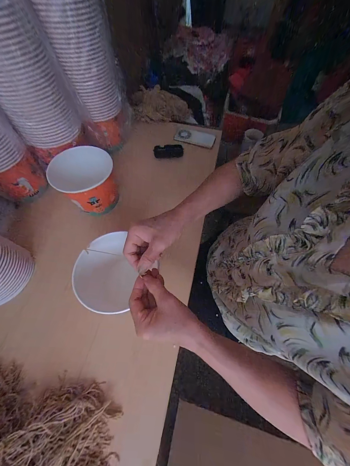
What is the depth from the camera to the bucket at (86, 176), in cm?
49.2
